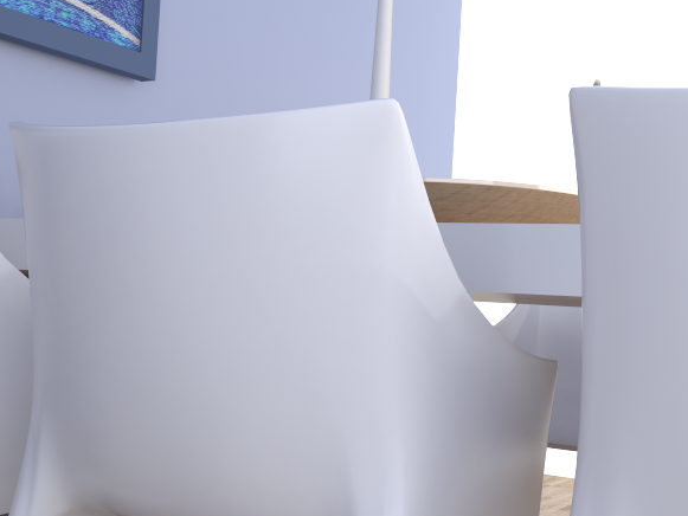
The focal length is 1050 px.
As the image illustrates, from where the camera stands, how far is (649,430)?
70 cm

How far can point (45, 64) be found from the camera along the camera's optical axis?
2.57 metres

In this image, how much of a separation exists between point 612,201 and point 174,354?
15.1 inches

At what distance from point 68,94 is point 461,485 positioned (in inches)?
78.8

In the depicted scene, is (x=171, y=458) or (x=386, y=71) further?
(x=386, y=71)

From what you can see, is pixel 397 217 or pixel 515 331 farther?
pixel 515 331

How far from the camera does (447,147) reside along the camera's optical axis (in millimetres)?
4420

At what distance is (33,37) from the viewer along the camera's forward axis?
245cm

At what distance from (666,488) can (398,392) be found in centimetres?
23

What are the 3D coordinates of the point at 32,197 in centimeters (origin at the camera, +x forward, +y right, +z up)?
(99, -29, 6)

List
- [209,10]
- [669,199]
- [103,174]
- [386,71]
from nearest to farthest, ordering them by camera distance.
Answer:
1. [669,199]
2. [103,174]
3. [386,71]
4. [209,10]

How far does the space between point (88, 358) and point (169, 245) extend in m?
0.15

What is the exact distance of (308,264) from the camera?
2.71 ft

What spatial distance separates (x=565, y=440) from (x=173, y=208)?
129 cm

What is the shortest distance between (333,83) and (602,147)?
119 inches

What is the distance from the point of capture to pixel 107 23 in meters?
2.65

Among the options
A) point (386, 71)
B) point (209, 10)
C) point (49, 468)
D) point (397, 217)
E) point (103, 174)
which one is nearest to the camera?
point (397, 217)

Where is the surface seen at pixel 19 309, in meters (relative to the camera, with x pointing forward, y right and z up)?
(1.22, -0.38, -0.06)

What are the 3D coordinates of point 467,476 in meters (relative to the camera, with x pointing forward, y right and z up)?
(0.91, 0.11, -0.19)

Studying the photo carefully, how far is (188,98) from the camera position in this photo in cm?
303

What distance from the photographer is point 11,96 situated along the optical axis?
2.49m

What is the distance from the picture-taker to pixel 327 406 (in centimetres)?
84

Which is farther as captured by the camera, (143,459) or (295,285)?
(143,459)
